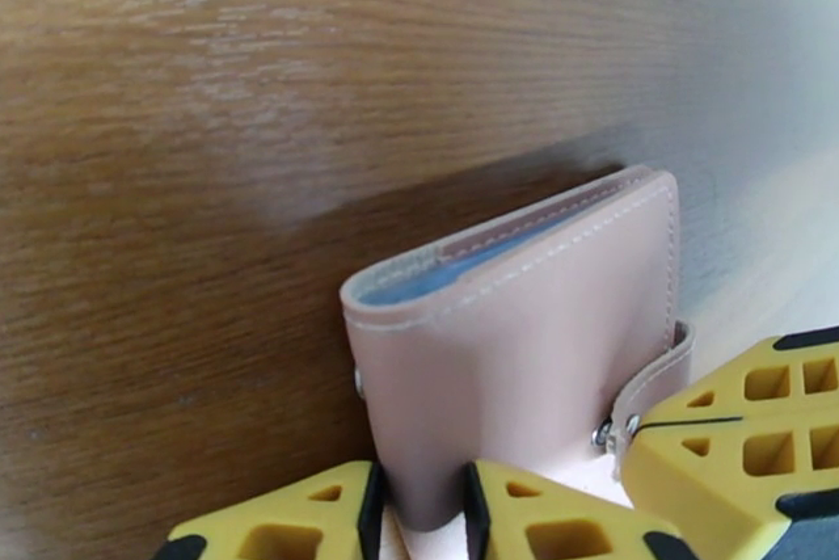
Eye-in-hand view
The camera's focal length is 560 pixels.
**does the wallet at pixel (x=513, y=333) fall within 0.02 m of gripper tips**
No

